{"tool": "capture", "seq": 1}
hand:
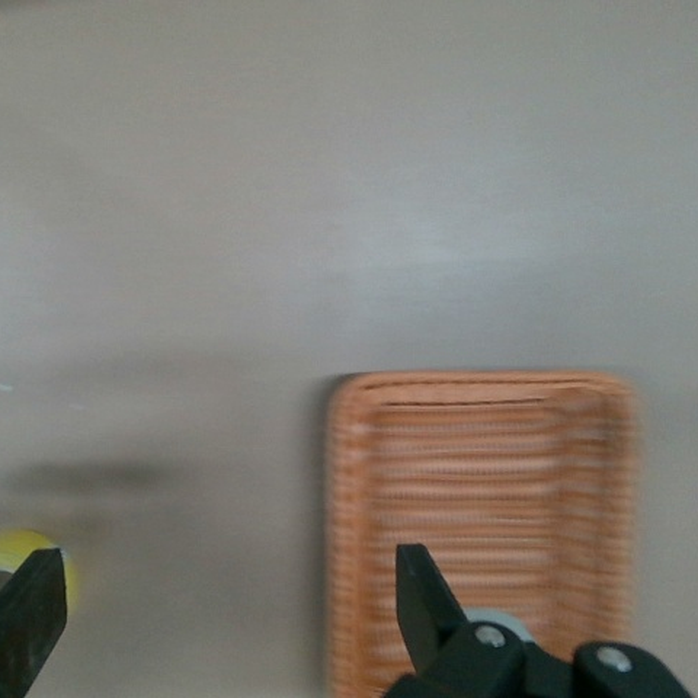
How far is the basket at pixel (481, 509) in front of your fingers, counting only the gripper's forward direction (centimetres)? 33.1
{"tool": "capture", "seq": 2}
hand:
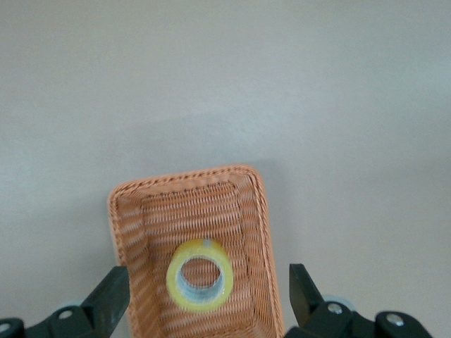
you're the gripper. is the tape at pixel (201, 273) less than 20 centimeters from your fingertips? No
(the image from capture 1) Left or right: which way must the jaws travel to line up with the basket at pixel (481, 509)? right
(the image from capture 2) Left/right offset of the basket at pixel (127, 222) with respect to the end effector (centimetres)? 14.7 left
